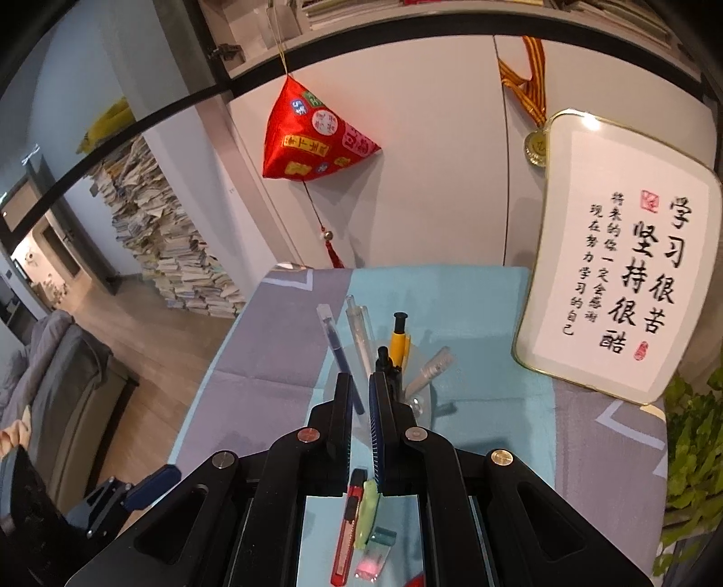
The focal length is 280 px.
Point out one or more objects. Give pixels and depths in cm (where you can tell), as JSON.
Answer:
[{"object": "knife", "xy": [346, 528], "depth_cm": 18.6}, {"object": "cup", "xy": [425, 398]}, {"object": "black pen", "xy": [385, 361], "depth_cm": 14.3}]

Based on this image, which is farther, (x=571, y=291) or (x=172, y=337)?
(x=172, y=337)

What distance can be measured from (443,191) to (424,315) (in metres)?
0.29

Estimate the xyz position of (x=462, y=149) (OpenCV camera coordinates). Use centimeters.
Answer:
(17.7, -27.5, 40.1)

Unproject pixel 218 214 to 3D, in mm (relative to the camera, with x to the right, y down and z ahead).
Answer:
(-353, -235, 602)

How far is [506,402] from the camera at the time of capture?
8.98 inches

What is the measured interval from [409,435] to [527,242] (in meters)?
0.57

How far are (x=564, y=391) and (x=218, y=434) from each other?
387 mm

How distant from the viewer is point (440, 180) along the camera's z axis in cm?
46.2

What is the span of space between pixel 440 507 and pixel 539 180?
0.53m

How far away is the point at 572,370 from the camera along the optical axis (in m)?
0.21

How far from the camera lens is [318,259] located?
28.72 inches

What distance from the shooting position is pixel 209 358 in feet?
3.68

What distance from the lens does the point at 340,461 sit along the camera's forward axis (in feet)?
0.24

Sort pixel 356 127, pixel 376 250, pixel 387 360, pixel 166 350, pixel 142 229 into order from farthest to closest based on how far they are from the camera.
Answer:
pixel 166 350 > pixel 142 229 > pixel 376 250 > pixel 356 127 > pixel 387 360

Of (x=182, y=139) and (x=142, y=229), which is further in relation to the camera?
(x=142, y=229)

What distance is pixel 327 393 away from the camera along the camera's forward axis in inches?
11.37

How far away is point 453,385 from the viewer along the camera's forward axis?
0.845 ft
